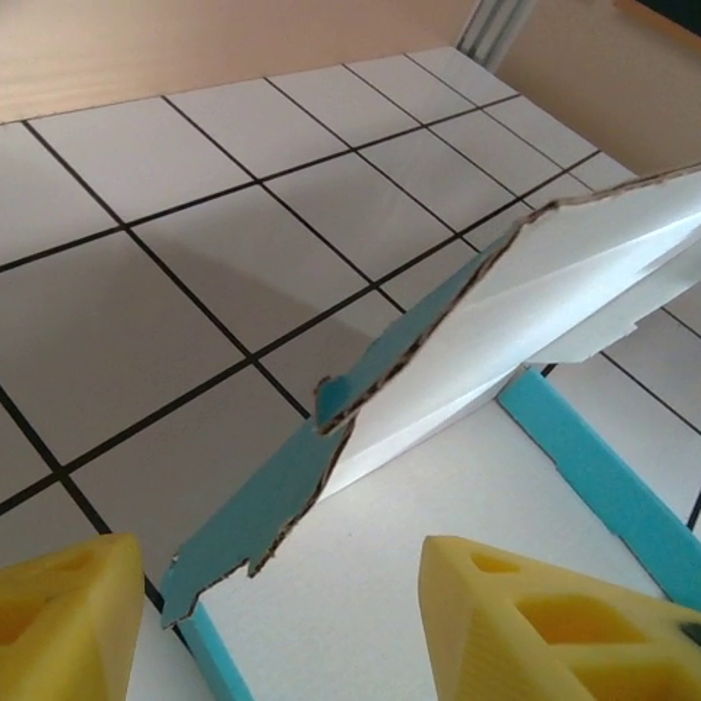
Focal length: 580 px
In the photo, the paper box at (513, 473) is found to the right of the gripper.
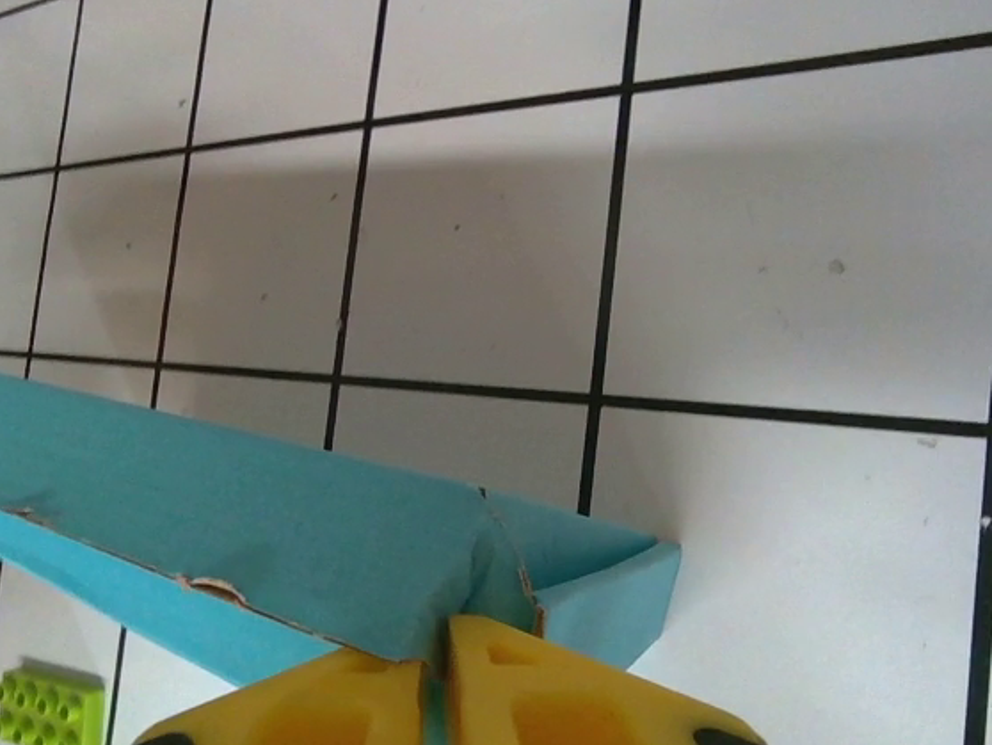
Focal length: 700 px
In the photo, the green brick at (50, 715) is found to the left of the gripper.
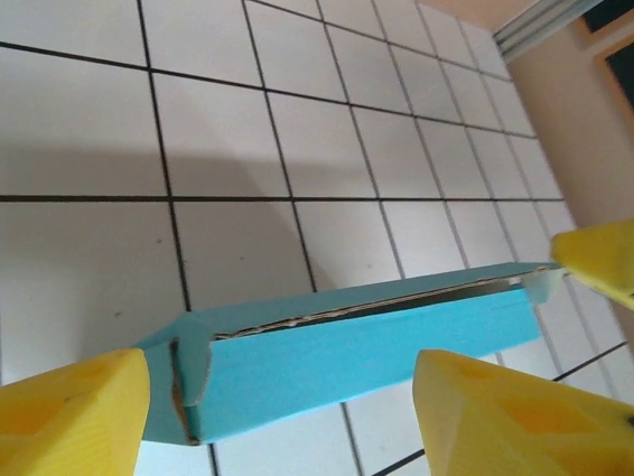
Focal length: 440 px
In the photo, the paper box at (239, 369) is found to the left of the gripper.
